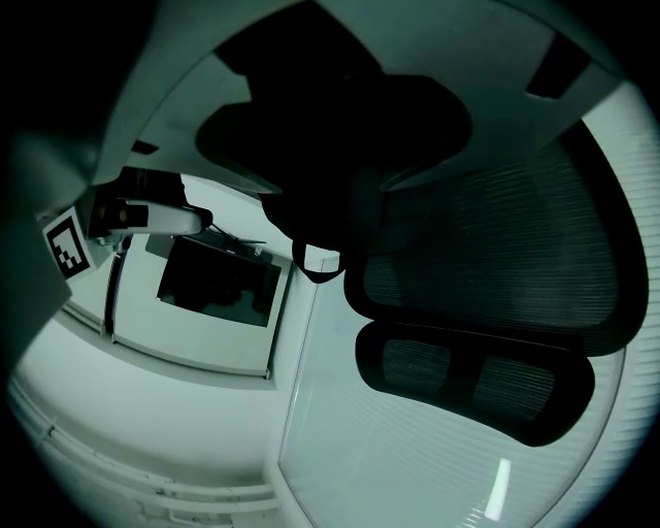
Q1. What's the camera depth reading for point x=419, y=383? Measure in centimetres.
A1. The camera is 20.6 cm from point x=419, y=383.

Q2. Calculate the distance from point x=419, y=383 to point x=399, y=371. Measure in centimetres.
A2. 4.0 cm or so.

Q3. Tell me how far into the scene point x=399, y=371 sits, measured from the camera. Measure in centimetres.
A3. Close to 22.7 cm.

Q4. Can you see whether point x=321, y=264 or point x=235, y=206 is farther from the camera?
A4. Point x=321, y=264, it's more distant.

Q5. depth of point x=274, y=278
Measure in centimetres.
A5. About 94.1 cm.

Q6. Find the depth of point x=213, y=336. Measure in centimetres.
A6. The camera is 97.0 cm from point x=213, y=336.

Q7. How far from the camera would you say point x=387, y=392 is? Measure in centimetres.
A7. Looks like 24.4 cm.

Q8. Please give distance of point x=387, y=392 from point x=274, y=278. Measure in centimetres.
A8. That's roughly 84.9 cm.

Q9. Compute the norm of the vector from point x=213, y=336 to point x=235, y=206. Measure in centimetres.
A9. Looks like 104.2 cm.

